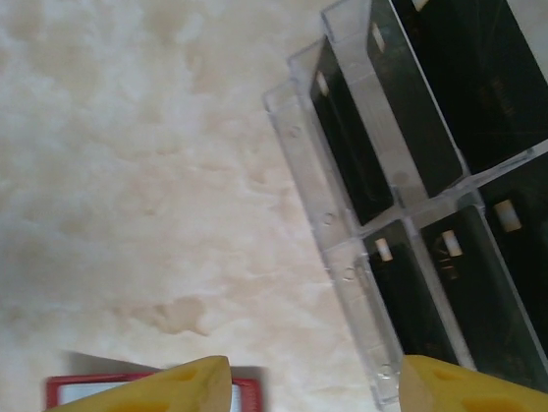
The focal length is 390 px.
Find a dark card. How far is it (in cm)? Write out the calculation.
Location: (358, 167)
Edge pixels: (318, 65), (378, 215)
Apparent size = √((378 − 318)² + (215 − 65)²) = 162 px
Physical size ≈ 8.1 cm
Distance = focal length × physical size / apparent size = 390 × 8.1 / 162 = 19.5 cm
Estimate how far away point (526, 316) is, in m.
0.133
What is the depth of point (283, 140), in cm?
25.6
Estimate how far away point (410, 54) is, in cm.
15.1
